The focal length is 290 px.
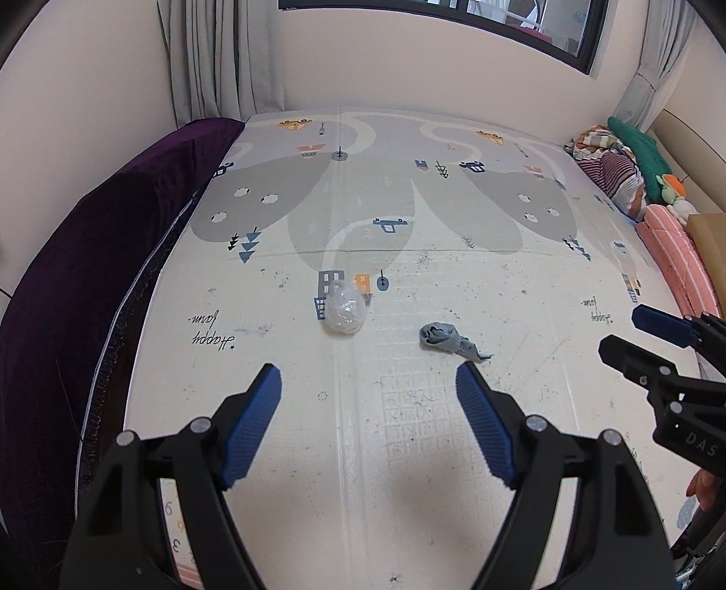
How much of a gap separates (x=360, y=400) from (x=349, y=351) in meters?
0.077

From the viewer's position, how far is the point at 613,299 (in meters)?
0.520

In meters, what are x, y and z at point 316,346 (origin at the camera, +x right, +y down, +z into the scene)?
(-0.070, 0.078, 0.426)

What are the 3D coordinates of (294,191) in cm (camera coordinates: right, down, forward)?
(-16.4, -24.9, 64.4)

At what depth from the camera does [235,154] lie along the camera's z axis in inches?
30.62

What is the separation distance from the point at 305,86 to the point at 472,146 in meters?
0.722

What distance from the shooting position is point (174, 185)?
560 millimetres

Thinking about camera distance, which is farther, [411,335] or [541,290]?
[541,290]

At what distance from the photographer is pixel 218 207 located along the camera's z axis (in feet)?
2.029

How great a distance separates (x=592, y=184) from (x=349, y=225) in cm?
114.5

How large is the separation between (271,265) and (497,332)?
1.382 ft

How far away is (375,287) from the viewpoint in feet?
1.607

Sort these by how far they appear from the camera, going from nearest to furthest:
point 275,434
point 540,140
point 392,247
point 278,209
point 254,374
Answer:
point 275,434, point 254,374, point 392,247, point 278,209, point 540,140

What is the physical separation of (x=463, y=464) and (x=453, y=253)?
15.23 inches

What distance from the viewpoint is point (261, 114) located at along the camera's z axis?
976 millimetres

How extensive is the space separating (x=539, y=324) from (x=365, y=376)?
0.341 metres

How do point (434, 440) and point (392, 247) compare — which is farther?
point (392, 247)

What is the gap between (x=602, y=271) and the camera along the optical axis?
1.873ft

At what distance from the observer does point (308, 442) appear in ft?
1.135

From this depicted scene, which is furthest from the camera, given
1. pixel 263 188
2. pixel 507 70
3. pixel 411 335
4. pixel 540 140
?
pixel 540 140

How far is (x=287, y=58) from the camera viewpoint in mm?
838

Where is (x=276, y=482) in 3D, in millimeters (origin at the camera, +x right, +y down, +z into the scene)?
(-116, 248, 310)

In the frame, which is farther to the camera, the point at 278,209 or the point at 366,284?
the point at 278,209
